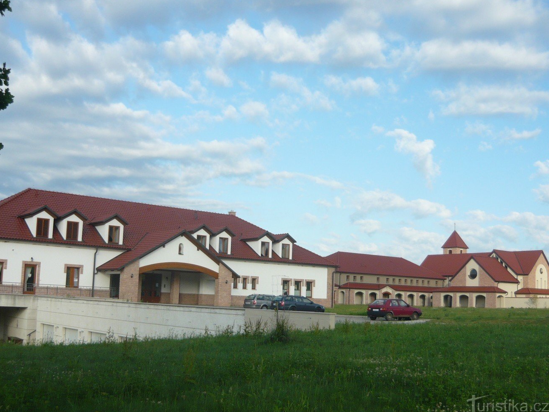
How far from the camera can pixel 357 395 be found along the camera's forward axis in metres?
10.5

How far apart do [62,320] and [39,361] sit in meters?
21.5

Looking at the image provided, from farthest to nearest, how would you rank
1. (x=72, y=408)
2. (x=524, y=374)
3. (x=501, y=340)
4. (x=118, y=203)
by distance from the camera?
(x=118, y=203)
(x=501, y=340)
(x=524, y=374)
(x=72, y=408)

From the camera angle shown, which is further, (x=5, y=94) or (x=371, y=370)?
(x=371, y=370)

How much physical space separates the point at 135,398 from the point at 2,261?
33.8 meters

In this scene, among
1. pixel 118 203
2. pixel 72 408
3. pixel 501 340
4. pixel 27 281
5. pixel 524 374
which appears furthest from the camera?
pixel 118 203

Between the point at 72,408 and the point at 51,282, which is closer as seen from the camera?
the point at 72,408

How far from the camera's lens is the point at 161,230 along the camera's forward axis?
49.8 metres

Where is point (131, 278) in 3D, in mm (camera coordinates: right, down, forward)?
(-10545, 5359, 41934)

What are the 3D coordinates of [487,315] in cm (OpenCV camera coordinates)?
(1483, 761, 3961)

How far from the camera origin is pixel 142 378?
11.2 m

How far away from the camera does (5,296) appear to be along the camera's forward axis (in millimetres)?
35650

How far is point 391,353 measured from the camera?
48.5 ft

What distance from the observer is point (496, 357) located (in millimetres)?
14104

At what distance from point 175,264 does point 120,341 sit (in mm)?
20289

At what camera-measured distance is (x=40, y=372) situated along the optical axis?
11.9 metres

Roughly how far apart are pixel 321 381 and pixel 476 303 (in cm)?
7250

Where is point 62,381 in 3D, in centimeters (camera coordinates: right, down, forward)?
(-406, 337, 1089)

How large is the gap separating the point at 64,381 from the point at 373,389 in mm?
5910

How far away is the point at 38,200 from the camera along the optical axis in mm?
45048

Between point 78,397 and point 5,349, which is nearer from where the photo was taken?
point 78,397

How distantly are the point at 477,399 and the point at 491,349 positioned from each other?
6446 millimetres

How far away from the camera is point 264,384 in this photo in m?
11.3
